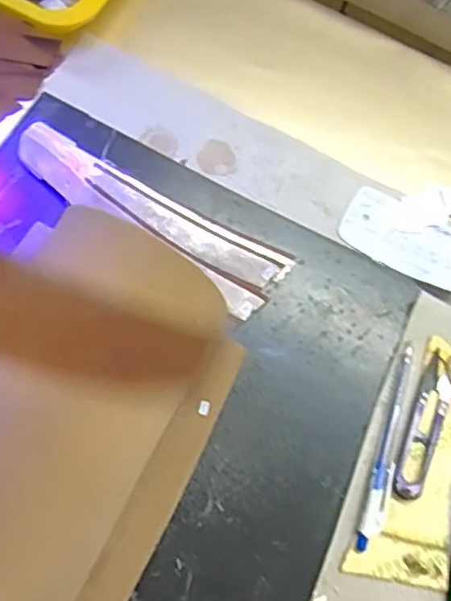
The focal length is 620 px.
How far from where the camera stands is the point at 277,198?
479 mm

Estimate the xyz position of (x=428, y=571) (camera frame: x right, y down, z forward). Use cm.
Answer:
(12.5, 16.2, 43.5)

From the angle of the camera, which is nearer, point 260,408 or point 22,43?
point 260,408

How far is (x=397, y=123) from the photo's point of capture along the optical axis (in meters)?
0.503

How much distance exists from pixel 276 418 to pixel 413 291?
12.5 centimetres

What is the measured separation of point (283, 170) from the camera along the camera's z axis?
1.585 feet

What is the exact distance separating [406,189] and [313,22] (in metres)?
0.170

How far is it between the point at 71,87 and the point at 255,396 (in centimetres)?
28.8

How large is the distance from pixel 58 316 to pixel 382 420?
1.125ft

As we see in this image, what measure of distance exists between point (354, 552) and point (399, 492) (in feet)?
0.151

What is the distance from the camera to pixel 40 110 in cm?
42.2

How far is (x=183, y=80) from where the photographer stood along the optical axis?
49.2 centimetres

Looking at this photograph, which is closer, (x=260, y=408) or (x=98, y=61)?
(x=260, y=408)

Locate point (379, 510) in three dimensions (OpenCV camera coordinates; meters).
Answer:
(0.096, 0.127, 0.432)

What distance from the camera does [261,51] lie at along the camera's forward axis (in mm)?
502

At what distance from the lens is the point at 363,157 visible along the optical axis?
19.45 inches

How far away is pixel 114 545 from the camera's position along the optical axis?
364mm

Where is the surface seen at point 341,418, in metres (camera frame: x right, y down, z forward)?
(0.069, 0.067, 0.405)

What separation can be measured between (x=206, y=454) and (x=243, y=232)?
144 mm

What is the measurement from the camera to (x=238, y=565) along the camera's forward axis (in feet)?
1.258
